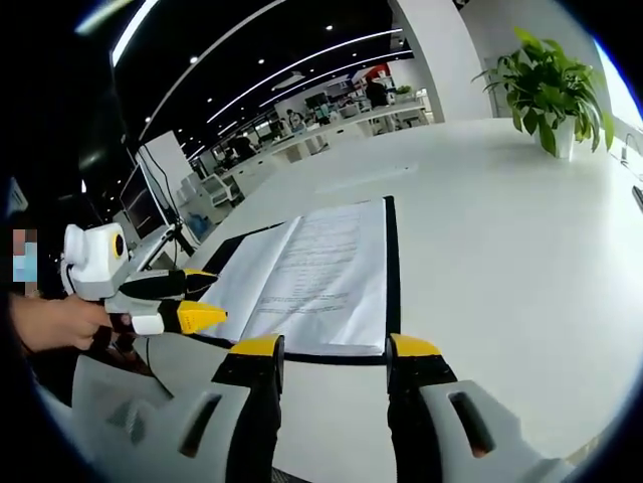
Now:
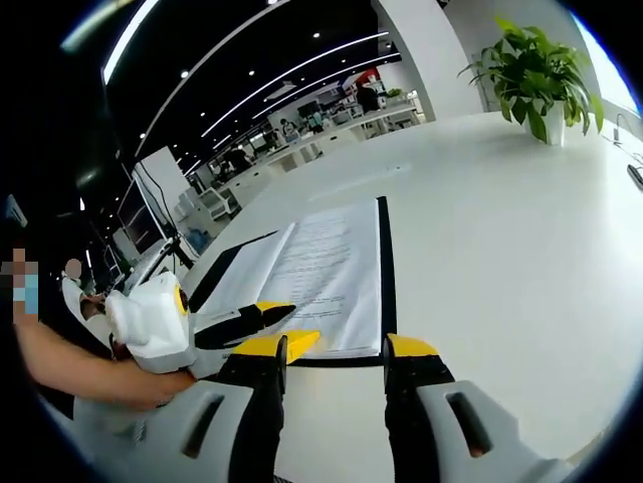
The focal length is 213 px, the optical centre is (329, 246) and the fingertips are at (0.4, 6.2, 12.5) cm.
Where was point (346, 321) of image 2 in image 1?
[349, 319]
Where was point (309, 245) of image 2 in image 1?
[315, 240]
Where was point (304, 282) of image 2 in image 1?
[308, 276]
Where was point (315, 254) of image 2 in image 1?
[321, 249]
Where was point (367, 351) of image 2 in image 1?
[370, 350]
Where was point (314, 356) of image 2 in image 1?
[316, 352]
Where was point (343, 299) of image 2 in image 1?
[347, 296]
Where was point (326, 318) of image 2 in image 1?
[329, 314]
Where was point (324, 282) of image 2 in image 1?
[328, 278]
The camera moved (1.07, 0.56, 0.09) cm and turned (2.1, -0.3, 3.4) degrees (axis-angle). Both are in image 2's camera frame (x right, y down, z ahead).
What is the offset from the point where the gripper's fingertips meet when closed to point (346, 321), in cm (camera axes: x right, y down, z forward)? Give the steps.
In image 1: (349, 319)
Lens distortion: too large to triangulate
Depth ≈ 20.1 cm
Right of the camera ≈ 1.6 cm
Down from the camera ≈ 7.5 cm
Offset = (right, down, depth) − fingertips = (1.6, 7.5, 20.1) − (0.4, 6.2, 12.5) = (1.2, 1.3, 7.6) cm
Would closing now pinch that exact spot? no
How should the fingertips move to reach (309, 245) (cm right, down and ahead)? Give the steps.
In image 1: (315, 240)
Lens distortion: small
Corrected for the turn = (315, 240) rotated by (-2.1, 0.3, -3.4) degrees = (316, 249)
Shift in x = 316 − 309 = 7 px, too small to triangulate
Depth ≈ 36.0 cm
Right of the camera = (x − centre x) × depth ÷ focal length = (309 − 329) × 36.0 ÷ 213 = -3.4 cm
Down from the camera = (y − centre y) × depth ÷ focal length = (245 − 246) × 36.0 ÷ 213 = -0.2 cm
Offset = (right, down, depth) − fingertips = (-3.4, -0.2, 36.0) − (0.4, 6.2, 12.5) = (-3.8, -6.4, 23.5) cm
Would closing now pinch that exact spot? no
